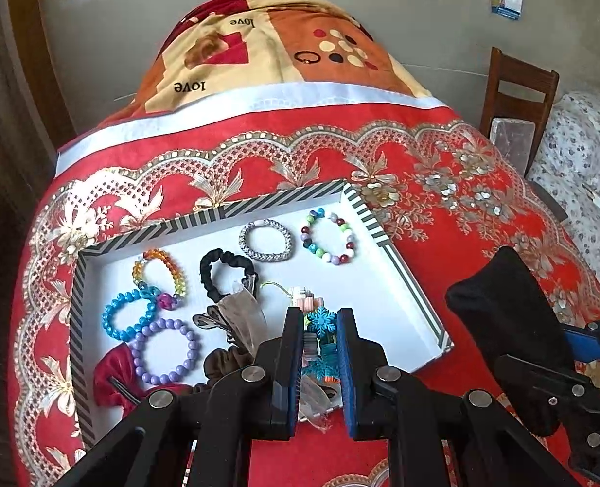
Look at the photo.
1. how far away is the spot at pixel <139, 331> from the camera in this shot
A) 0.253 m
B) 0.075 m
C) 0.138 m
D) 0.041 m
A) 0.253 m
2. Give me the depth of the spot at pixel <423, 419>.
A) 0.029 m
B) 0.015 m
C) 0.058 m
C) 0.058 m
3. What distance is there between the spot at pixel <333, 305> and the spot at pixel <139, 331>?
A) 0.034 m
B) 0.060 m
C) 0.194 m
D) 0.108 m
C) 0.194 m
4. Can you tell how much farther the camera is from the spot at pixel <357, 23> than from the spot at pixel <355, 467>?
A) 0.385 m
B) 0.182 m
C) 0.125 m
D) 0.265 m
A) 0.385 m
